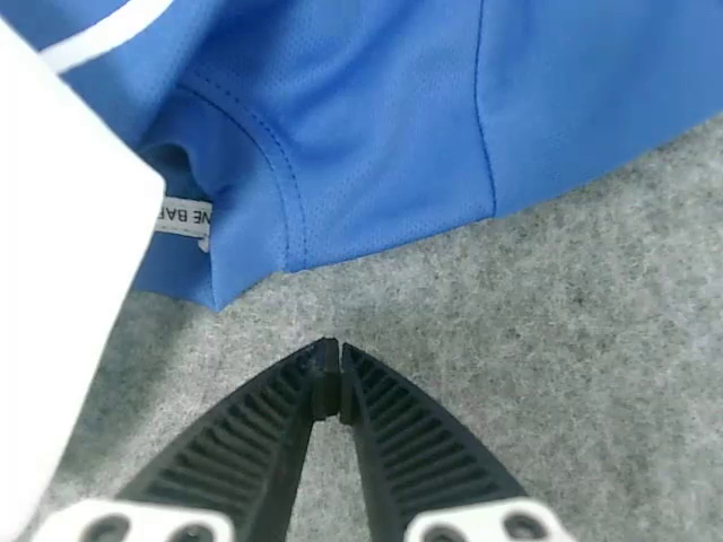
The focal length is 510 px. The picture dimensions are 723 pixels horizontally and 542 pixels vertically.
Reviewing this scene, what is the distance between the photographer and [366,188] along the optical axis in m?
0.131

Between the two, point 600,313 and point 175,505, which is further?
point 600,313

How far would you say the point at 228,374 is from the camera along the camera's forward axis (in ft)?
0.454

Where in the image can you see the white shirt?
(45, 283)

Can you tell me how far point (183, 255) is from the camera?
0.452 feet

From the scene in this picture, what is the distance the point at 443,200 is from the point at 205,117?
0.216ft

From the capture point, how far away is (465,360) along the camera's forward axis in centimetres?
13.6

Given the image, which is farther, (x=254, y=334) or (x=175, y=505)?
(x=254, y=334)

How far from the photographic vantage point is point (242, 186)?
134mm

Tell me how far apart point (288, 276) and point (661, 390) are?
10.3cm

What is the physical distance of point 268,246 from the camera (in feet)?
0.441

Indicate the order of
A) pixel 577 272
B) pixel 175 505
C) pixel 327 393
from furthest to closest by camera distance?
pixel 577 272
pixel 327 393
pixel 175 505

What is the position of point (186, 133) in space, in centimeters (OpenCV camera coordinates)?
(-4.7, -3.5, 13.0)

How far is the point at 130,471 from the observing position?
0.449 ft

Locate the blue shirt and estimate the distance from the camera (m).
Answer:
(397, 114), 0.132 m

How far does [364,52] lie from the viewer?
133 mm

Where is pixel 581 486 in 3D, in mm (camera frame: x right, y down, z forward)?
(54, 55, 132)

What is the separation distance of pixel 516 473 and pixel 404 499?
65 millimetres

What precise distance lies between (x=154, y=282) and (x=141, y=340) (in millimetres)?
16
